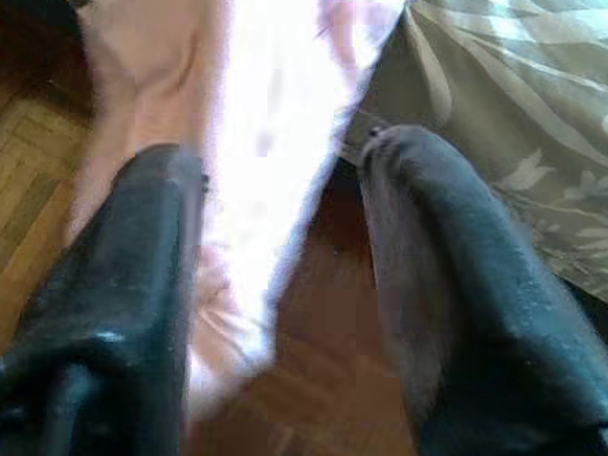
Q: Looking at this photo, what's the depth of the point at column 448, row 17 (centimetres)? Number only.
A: 37.3
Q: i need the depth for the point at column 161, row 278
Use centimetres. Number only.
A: 6.2
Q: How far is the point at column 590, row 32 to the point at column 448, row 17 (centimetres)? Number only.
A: 9.8
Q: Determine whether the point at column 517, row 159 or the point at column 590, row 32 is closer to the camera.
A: point at column 590, row 32
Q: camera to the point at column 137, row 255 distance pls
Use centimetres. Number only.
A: 6.3
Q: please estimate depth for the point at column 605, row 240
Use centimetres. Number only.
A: 52.6
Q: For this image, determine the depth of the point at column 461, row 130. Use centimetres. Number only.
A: 44.1
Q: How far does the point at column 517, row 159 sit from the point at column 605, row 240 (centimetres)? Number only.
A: 14.0
